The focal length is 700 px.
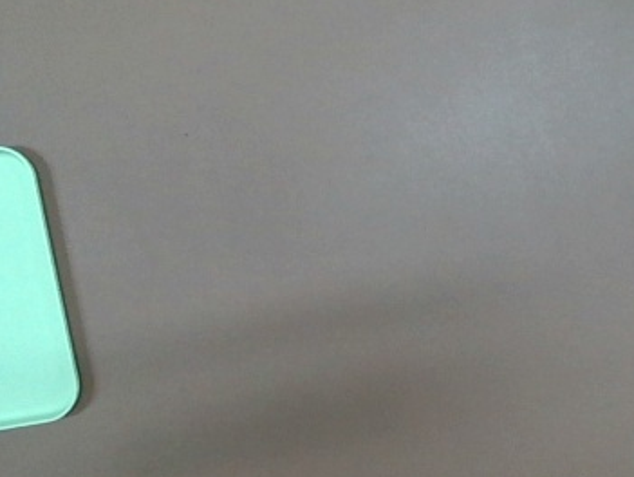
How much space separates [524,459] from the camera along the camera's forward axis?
2.087 ft

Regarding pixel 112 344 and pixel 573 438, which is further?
pixel 112 344

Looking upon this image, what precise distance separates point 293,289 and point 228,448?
0.167 m

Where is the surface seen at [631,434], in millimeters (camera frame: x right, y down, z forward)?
(291, 182, 618)

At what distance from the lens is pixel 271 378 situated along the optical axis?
0.670m

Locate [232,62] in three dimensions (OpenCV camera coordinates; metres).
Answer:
(-0.076, -0.162, 0.655)

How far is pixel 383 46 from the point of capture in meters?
0.631

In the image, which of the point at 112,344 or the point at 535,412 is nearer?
the point at 535,412

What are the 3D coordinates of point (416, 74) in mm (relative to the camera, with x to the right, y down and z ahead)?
(91, -148, 628)

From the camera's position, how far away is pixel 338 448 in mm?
664

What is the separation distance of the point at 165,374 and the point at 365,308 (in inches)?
8.02

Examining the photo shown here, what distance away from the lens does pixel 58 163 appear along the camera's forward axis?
2.260 feet

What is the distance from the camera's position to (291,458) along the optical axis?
2.206 feet

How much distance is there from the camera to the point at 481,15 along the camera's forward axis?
61.5cm

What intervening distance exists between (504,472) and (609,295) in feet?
0.633

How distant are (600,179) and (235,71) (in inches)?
13.67

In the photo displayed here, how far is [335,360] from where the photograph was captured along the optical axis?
659mm

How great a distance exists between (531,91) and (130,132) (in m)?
0.372

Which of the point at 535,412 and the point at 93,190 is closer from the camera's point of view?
the point at 535,412

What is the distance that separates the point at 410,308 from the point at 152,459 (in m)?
0.292

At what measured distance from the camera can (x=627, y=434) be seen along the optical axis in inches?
24.36
